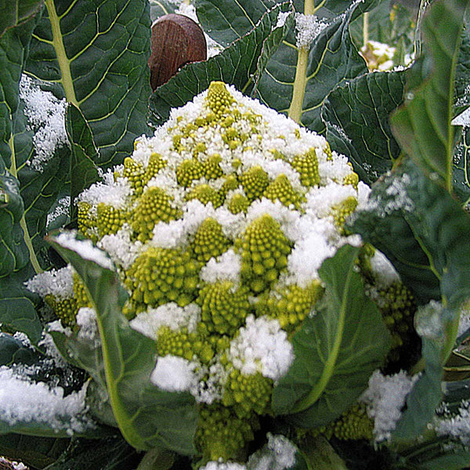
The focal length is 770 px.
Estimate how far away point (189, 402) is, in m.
0.34
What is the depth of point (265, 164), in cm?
38.4
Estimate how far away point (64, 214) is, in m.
0.45
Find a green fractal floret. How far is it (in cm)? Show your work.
Location: (263, 253)
Opposite edges: (258, 292), (268, 215)
Apparent span = √((268 − 258)² + (292 − 215)²) = 78 px
Real span ≈ 3.6 cm
Distance from the camera = focal length × real span ÷ apparent span = 770 × 3.6 ÷ 78 = 35.5 cm
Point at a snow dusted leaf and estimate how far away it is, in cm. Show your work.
Location: (129, 360)
Opposite edges: (70, 235), (171, 450)
Apparent span = √((171 − 70)² + (450 − 235)²) = 238 px
Real span ≈ 9.8 cm
Distance from the camera = focal length × real span ÷ apparent span = 770 × 9.8 ÷ 238 = 31.7 cm
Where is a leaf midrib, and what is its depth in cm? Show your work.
Location: (330, 356)
Opposite edges: (299, 411), (351, 270)
Apparent span = √((351 − 299)² + (411 − 270)²) = 150 px
Real span ≈ 6.4 cm
Distance from the camera = focal length × real span ÷ apparent span = 770 × 6.4 ÷ 150 = 32.9 cm
